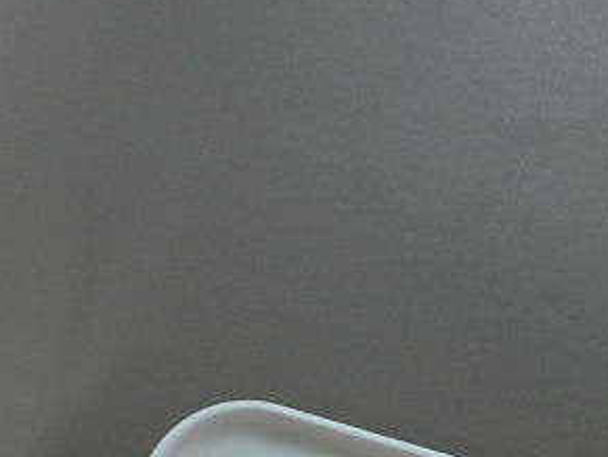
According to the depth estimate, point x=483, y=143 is 330 mm from the camera.
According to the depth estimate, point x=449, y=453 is 309 mm from the camera.
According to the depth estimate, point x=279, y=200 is 324 mm from the camera.
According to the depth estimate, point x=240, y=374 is 310 mm from the camera.
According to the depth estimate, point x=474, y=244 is 323 mm from the camera.
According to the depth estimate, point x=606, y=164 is 331 mm from the camera.
